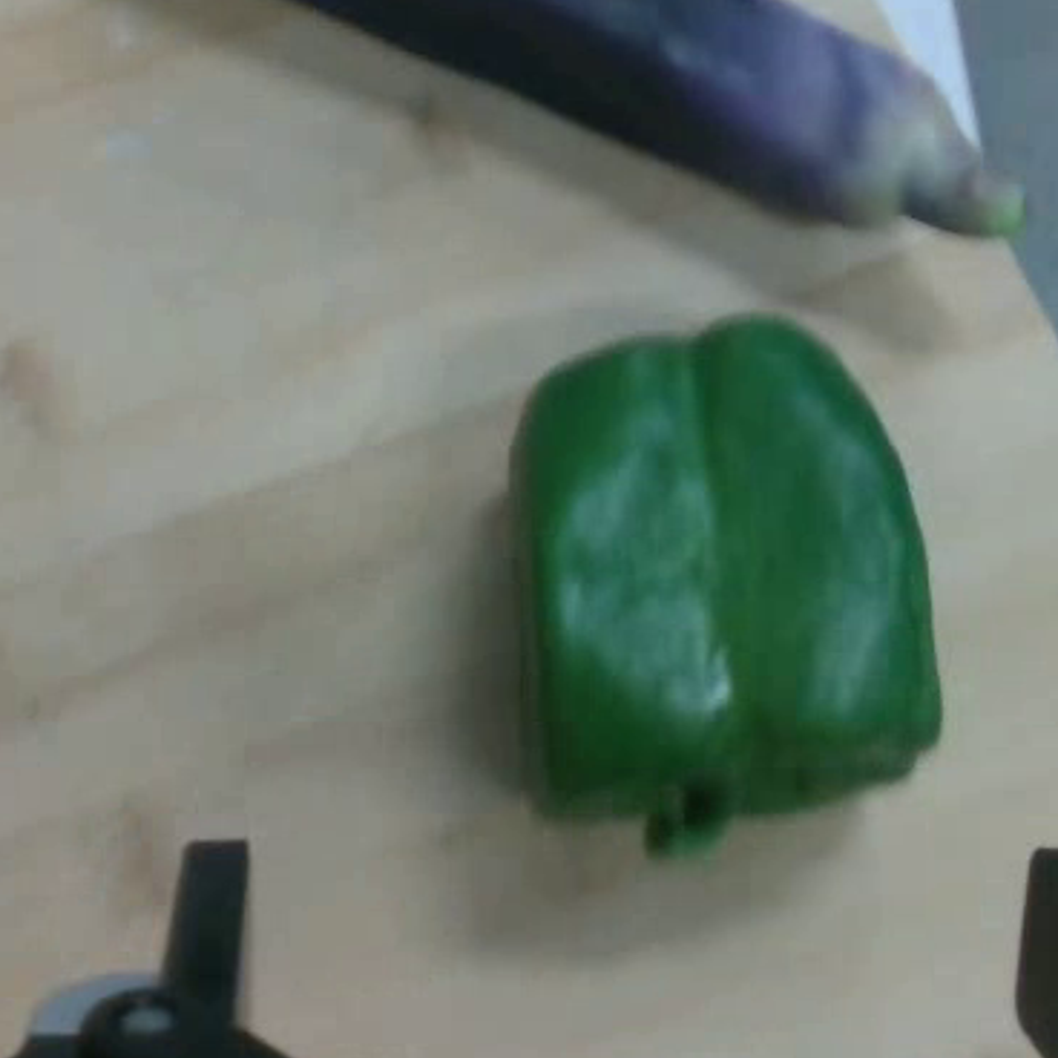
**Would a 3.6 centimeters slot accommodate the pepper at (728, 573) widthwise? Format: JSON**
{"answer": false}

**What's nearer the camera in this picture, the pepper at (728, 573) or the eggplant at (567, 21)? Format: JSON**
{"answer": "pepper"}

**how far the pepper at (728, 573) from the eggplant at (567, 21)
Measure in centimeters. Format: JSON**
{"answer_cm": 12.1}

